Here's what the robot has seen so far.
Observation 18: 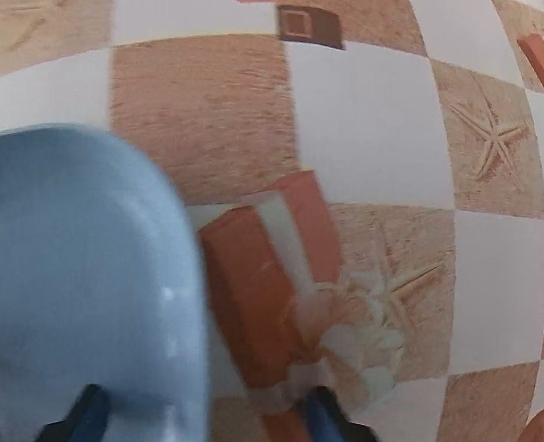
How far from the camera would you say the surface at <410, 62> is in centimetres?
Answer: 15.4
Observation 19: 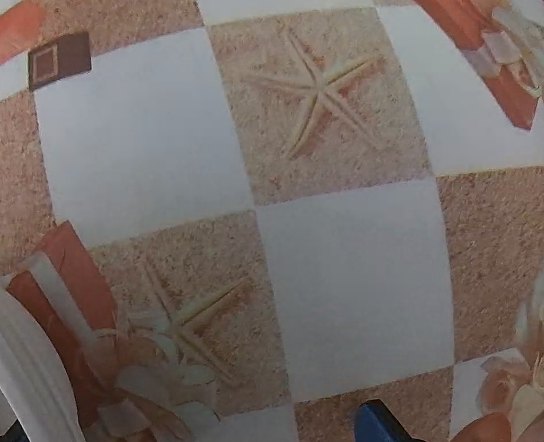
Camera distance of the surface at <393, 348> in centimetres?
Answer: 11.7
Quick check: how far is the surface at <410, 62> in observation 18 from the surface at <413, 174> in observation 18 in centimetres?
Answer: 6.0
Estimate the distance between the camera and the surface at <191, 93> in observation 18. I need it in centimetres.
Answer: 13.8
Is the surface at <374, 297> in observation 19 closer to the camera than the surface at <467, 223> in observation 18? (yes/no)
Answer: yes
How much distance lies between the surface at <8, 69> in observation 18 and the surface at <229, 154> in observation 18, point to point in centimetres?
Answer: 12.4
